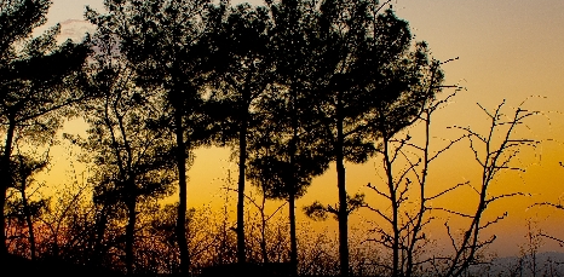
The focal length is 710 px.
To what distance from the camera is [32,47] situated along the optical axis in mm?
30298

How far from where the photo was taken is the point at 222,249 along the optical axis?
10765mm

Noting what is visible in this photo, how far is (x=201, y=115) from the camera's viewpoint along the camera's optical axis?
101 feet

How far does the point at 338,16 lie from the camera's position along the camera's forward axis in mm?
30001

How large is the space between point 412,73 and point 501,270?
14.5m

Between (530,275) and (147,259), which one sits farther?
(530,275)

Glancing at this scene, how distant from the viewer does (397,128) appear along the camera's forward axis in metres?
17.4

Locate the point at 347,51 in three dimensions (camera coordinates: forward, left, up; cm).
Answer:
(2954, -269, 359)

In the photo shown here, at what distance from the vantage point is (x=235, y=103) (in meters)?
31.1

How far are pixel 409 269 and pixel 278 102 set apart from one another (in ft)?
67.9

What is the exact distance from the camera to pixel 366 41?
28957mm

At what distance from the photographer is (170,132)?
31.0 metres

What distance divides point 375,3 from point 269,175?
846 cm

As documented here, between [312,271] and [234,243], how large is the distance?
5.24 ft

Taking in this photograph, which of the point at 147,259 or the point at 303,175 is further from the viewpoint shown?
the point at 303,175

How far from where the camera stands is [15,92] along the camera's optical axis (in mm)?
29733

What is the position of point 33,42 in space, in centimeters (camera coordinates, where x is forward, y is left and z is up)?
(3039, 1098, 423)

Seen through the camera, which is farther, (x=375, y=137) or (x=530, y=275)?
(x=375, y=137)

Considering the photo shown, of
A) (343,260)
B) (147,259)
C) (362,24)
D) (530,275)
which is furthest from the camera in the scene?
(362,24)

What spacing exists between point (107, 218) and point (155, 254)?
2.70 ft

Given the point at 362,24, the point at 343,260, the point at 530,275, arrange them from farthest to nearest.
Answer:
the point at 362,24 > the point at 343,260 > the point at 530,275

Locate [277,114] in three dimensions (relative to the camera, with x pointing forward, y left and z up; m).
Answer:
(30.55, 0.19, 1.04)

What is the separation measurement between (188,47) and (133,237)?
22.3 metres
